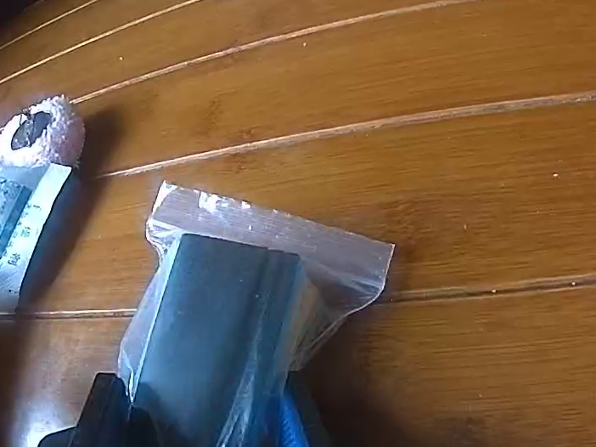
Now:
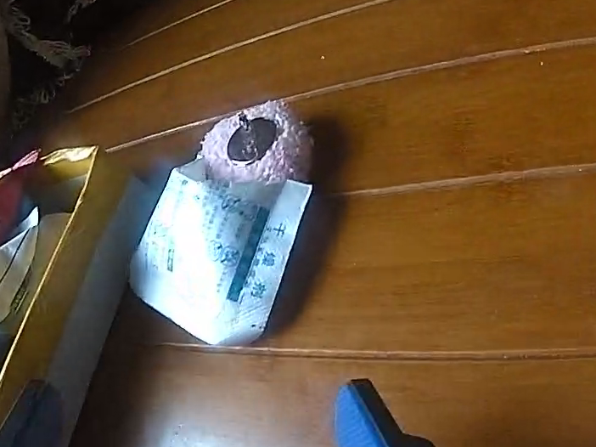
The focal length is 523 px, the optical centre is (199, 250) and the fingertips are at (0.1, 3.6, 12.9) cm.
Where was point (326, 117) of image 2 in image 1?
[107, 110]
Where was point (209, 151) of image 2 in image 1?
[1, 144]
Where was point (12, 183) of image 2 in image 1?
out of view
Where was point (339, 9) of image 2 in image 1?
[151, 13]
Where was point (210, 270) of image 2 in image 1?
out of view
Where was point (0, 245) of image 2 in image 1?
out of view
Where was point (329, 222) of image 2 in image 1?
[89, 200]
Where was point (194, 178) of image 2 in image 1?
out of view
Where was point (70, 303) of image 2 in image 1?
out of view
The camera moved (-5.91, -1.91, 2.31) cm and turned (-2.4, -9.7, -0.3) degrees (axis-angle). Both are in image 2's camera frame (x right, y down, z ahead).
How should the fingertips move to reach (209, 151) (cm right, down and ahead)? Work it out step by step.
In image 1: (1, 144)
Lens distortion: too large to triangulate
Estimated depth ≈ 22.0 cm
Right of the camera = (x - centre x) * depth / focal length = (209 - 199) * 22.0 / 523 = 0.4 cm
Down from the camera = (y - centre y) * depth / focal length = (151 - 250) * 22.0 / 523 = -4.2 cm
Offset = (right, down, depth) - fingertips = (0.4, -4.2, 22.0) - (0.1, 3.6, 12.9) = (0.3, -7.8, 9.1) cm
Is that point where the fingertips would close? no
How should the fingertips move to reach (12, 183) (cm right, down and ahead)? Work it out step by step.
In image 1: out of view, so can't triangulate
Estimated depth ≈ 26.3 cm
Right of the camera ≈ -9.9 cm
Down from the camera ≈ -3.6 cm
Offset = (right, down, depth) - fingertips = (-9.9, -3.6, 26.3) - (0.1, 3.6, 12.9) = (-10.0, -7.2, 13.4) cm
Is that point where the fingertips would close? no
